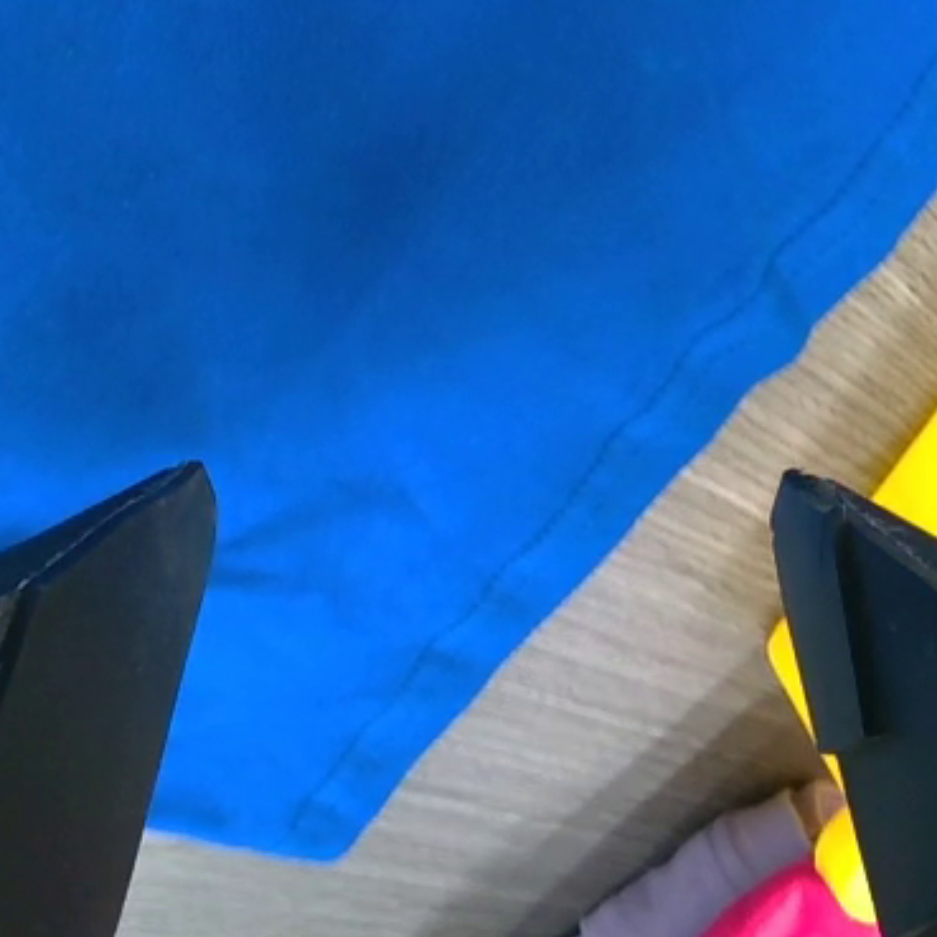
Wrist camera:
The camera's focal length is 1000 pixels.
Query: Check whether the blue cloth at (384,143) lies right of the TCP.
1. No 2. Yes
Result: 1. No
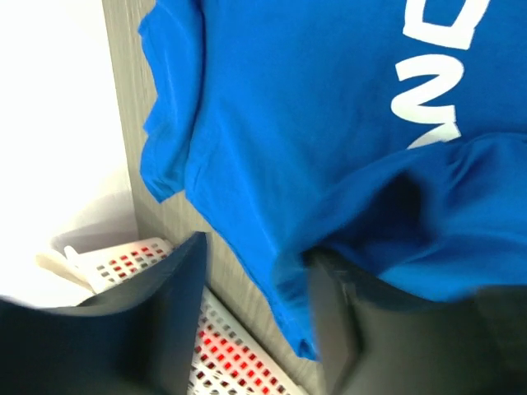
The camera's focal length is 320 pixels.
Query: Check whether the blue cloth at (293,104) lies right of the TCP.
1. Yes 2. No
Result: 1. Yes
